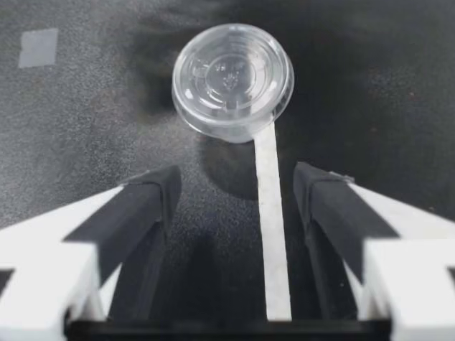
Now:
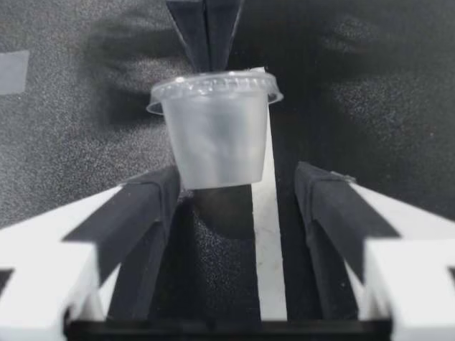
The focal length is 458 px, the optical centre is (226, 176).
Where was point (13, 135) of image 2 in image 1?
[45, 99]
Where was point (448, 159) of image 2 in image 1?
[425, 114]
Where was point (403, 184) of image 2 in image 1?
[386, 136]
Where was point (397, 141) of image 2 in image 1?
[381, 100]
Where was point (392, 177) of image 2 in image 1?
[377, 130]
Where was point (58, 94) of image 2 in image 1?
[84, 64]
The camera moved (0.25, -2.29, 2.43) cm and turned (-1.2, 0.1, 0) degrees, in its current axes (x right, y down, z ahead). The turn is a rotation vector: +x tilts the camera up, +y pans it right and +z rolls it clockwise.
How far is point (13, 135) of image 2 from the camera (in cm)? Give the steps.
Match in image 1: (45, 99)
Lens distortion: small
Corrected for the turn = (45, 99) rotated by (1.2, -0.1, 0) degrees = (43, 89)
Parallax in y = 89 - 135 = -46 px
Pixels from centre = 89 - 176 = -87 px
Depth = (focal length * move down - pixels from centre * move ahead) / parallax = (458 * (-2.29) - (-87) * 2.43) / (-46) = (-1048.82 - (-211.41)) / (-46) = -837.41 / (-46) = 18.2 cm
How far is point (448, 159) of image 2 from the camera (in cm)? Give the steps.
Match in image 1: (425, 114)
Lens distortion: small
Corrected for the turn = (425, 114) rotated by (1.2, -0.1, 0) degrees = (425, 104)
Parallax in y = 104 - 159 = -55 px
Pixels from centre = 104 - 176 = -72 px
Depth = (focal length * move down - pixels from centre * move ahead) / parallax = (458 * (-2.29) - (-72) * 2.43) / (-55) = (-1048.82 - (-174.96)) / (-55) = -873.86 / (-55) = 15.9 cm
